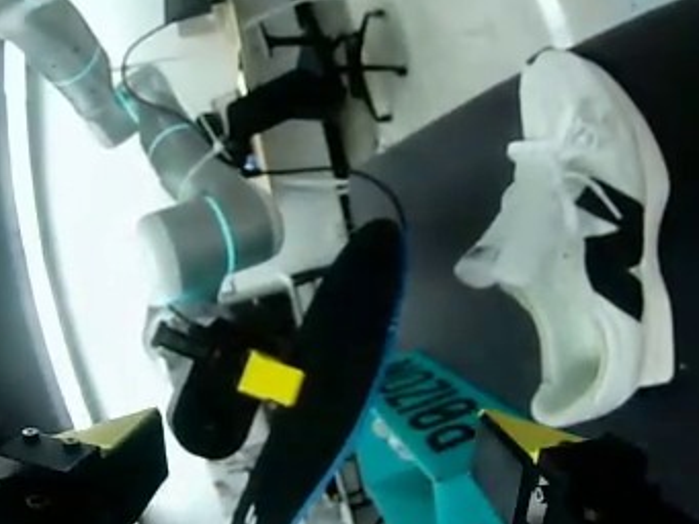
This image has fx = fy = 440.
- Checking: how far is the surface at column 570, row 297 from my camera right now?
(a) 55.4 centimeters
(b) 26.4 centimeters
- (b)
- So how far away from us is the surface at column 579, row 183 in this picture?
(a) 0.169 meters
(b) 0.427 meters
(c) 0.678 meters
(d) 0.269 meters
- (d)
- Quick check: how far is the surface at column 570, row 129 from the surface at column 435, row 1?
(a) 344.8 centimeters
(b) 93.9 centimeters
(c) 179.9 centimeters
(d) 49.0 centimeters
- (c)
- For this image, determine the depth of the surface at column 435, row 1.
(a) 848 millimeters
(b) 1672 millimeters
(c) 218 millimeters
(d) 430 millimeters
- (b)
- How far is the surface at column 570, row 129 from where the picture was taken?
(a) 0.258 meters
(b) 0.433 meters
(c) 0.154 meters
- (a)
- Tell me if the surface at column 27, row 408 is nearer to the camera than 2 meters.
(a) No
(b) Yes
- (a)
